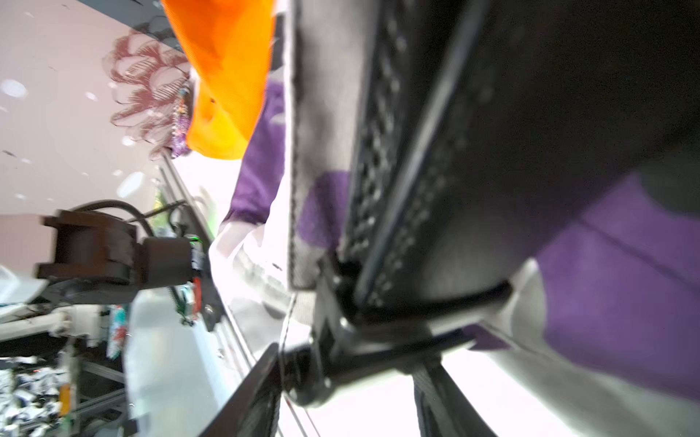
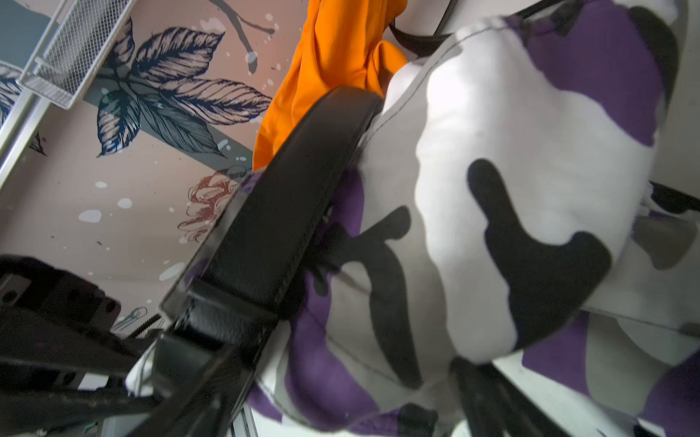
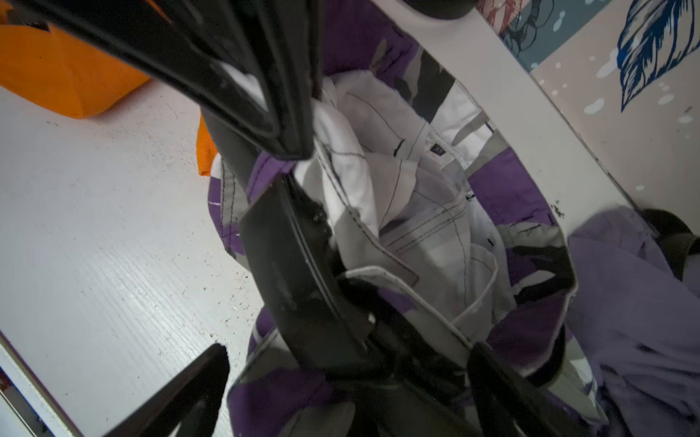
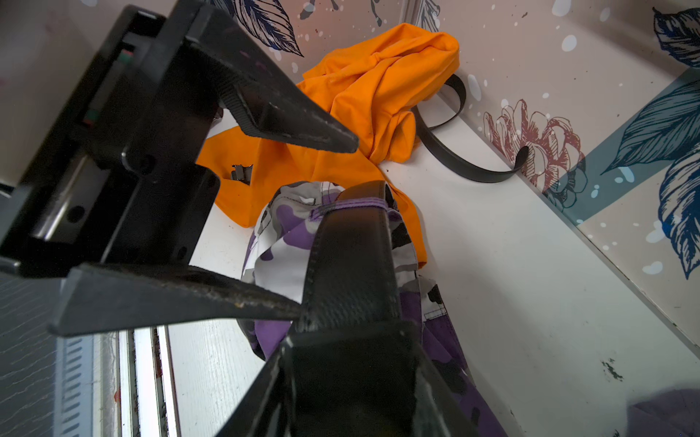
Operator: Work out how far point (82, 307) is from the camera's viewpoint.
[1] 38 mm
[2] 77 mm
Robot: 2
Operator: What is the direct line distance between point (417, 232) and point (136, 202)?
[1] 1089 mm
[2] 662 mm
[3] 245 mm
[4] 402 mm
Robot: 4
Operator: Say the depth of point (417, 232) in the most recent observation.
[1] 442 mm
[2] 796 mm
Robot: 1
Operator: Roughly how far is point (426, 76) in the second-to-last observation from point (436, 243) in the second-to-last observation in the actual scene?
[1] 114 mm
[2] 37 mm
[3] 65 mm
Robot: 1
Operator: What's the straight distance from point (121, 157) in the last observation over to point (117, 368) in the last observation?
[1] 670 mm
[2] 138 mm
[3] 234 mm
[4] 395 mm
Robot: 4
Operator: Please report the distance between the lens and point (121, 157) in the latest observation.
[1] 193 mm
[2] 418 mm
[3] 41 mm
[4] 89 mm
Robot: 4
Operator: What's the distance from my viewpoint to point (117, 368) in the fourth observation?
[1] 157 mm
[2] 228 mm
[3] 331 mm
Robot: 3
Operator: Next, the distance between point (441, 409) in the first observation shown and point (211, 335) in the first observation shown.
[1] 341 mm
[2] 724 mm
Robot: 1
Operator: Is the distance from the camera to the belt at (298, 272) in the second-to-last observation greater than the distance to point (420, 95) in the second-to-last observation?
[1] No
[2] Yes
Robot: 1
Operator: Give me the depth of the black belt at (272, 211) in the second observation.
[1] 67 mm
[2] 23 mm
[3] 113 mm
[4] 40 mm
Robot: 3
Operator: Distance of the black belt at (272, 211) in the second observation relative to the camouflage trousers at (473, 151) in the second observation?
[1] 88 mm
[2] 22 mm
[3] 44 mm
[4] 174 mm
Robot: 1
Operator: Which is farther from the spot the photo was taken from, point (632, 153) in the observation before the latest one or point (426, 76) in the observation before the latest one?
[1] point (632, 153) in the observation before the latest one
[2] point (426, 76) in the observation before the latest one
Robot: 1
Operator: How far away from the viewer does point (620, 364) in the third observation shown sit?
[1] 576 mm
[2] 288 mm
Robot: 2
